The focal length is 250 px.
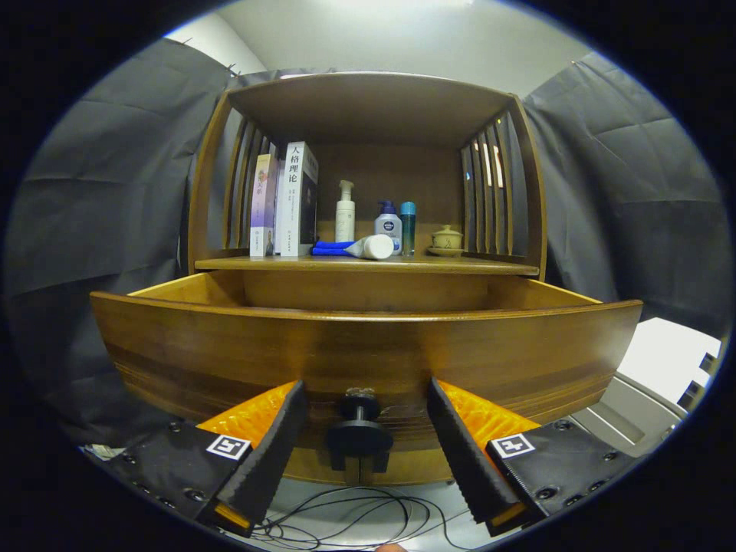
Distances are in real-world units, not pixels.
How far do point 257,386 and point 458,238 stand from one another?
53.9 cm

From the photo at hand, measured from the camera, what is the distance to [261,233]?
1.465 feet

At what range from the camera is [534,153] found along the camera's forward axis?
0.970 ft

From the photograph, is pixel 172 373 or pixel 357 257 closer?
pixel 172 373

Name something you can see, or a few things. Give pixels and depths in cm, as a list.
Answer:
- wide brown wooden drawer (365, 345): 13.9 cm
- table (365, 264): 31.9 cm

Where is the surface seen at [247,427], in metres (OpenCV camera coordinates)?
(-0.056, 0.078, 0.084)

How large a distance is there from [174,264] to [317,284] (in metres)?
0.67

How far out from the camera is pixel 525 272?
0.33 meters

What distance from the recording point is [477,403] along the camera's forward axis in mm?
107

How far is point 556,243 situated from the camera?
85.8 cm

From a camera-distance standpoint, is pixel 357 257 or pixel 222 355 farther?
pixel 357 257

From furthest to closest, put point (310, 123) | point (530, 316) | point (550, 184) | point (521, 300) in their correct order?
1. point (550, 184)
2. point (310, 123)
3. point (521, 300)
4. point (530, 316)

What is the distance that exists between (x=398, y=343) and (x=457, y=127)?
2.022 ft

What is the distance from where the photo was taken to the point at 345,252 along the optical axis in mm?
490

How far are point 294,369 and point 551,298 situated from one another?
1.011 feet

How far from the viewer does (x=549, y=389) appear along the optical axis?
0.489 ft

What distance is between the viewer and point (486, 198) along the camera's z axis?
1.655 ft

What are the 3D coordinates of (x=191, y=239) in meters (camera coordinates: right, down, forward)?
(-0.276, -0.069, 0.318)
